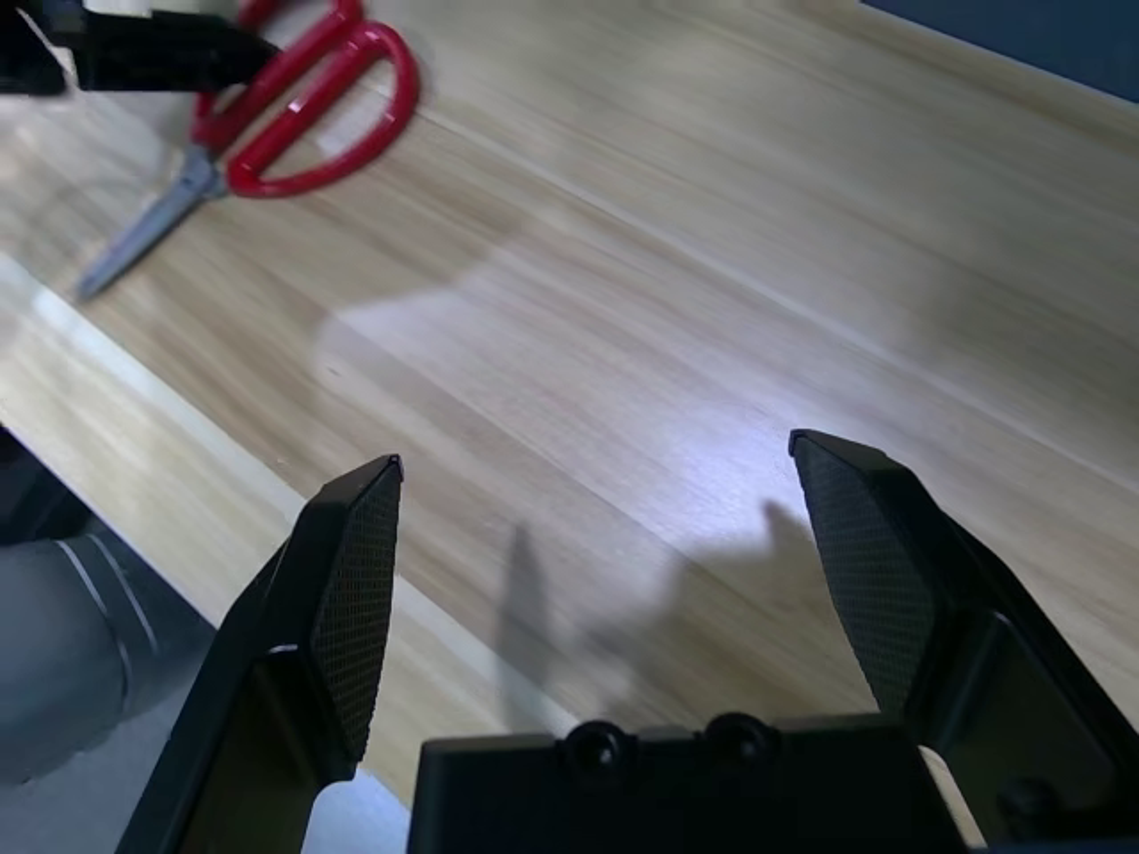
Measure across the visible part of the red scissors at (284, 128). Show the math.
Real size: about 14.2 cm
Edges: (96, 261), (405, 44)
Size in the image = sqrt((405 - 96)^2 + (261 - 44)^2) = 378 px
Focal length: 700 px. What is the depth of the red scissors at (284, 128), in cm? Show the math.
Distance from the camera = focal length * real size / size in the image = 700 * 14.2 / 378 = 26.3 cm
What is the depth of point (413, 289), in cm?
23.3
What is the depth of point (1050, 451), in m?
0.180
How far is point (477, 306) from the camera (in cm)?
22.6
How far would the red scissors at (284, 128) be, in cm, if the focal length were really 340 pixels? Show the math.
Distance from the camera = focal length * real size / size in the image = 340 * 14.2 / 378 = 12.8 cm
